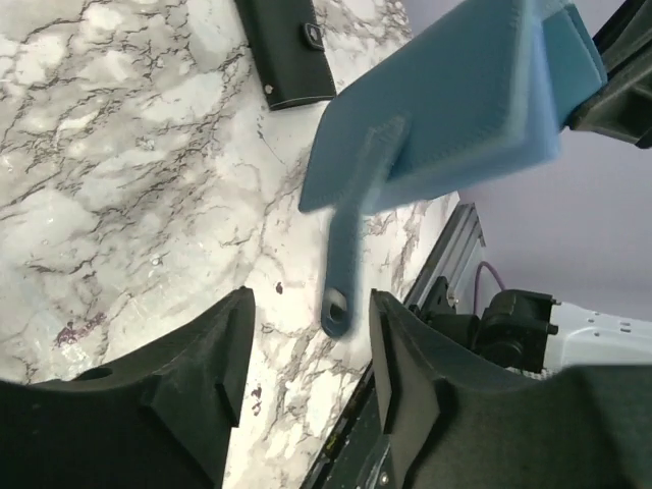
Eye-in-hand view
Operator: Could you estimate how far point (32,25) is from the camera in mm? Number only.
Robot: 194
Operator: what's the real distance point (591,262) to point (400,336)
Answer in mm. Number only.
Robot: 722
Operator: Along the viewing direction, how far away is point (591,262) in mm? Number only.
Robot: 676
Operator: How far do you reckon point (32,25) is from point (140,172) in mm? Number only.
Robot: 83
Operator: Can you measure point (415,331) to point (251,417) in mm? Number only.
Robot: 222
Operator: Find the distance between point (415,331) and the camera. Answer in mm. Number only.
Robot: 99
